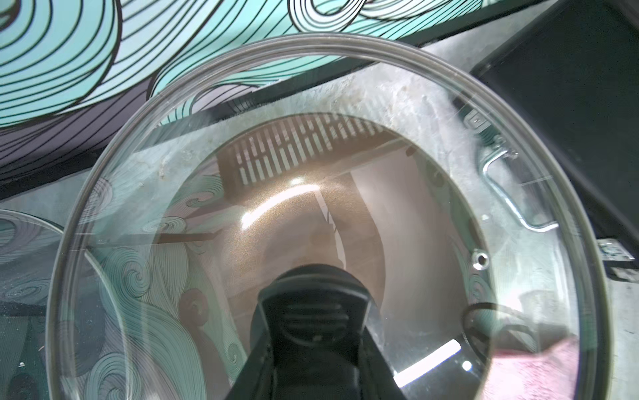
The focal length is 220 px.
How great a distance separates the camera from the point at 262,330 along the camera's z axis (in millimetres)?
81

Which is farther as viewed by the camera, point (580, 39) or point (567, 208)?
point (580, 39)

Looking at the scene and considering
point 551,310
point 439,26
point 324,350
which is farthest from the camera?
point 439,26

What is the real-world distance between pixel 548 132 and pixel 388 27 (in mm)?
251

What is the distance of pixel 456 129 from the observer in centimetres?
33.0

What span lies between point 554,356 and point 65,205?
0.650m

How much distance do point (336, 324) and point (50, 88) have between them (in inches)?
14.97

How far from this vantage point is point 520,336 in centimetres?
27.1

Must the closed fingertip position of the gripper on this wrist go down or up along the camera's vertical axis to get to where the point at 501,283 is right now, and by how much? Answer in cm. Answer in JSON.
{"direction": "down", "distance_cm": 4.4}

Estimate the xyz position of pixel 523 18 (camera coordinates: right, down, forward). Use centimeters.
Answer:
(33.8, -28.2, 36.2)

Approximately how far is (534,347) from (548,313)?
0.043 metres

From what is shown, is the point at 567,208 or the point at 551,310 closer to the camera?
the point at 567,208

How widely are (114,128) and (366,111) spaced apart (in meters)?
0.365

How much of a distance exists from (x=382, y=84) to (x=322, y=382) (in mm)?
370

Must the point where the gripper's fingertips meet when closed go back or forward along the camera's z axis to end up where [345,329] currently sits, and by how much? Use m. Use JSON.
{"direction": "back", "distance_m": 0.018}

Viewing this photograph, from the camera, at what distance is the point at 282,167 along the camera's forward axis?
23.6cm

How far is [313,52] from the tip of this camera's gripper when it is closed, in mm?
159

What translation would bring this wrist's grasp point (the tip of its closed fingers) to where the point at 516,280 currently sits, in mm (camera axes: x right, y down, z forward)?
(257, 40, 189)

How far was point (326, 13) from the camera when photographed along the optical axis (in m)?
0.291

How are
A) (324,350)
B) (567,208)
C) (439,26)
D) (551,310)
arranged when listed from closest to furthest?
(324,350) < (567,208) < (551,310) < (439,26)

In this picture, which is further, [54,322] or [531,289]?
[531,289]

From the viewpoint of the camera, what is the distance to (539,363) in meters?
0.260

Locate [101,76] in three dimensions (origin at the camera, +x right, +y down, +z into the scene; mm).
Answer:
(-245, -136, 255)

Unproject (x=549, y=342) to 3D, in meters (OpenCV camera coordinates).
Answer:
(0.285, 0.157, 0.271)

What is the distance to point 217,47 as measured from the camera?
27.7 cm

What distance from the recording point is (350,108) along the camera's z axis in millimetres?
341

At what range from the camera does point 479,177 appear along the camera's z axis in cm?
31.3
